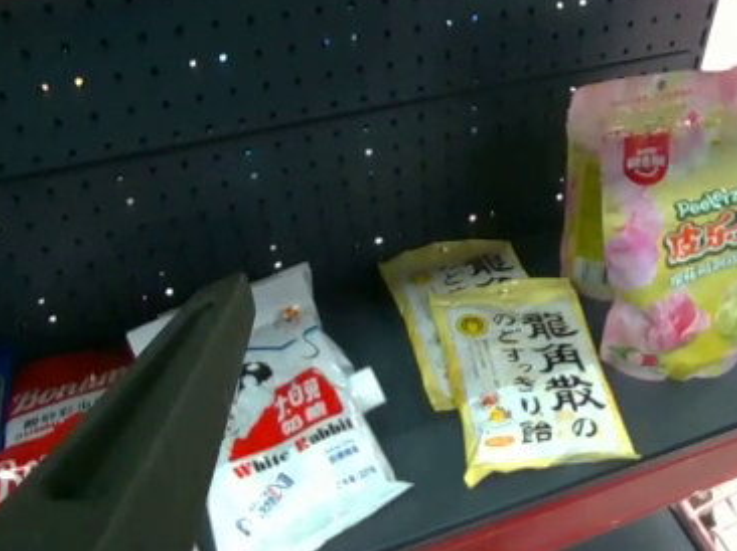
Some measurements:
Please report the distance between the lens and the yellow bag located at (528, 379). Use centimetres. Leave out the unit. 52.7
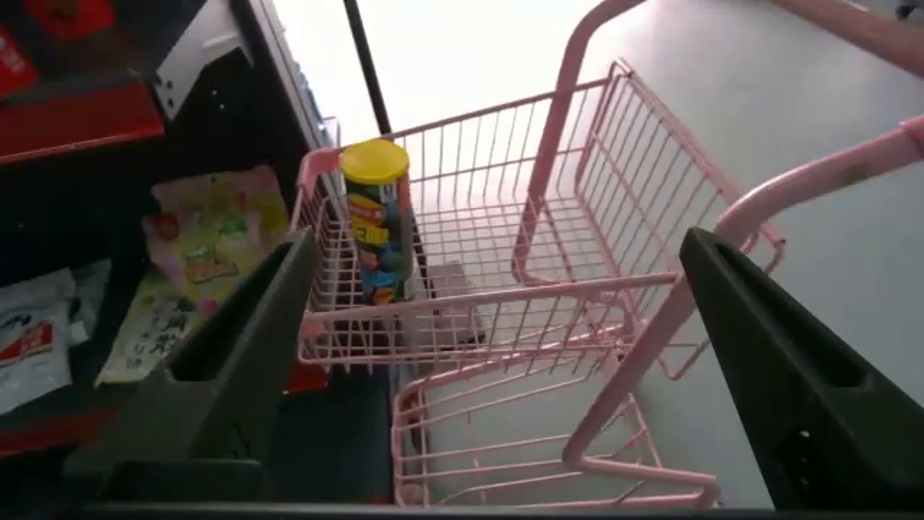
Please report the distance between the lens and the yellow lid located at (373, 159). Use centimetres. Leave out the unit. 47.4
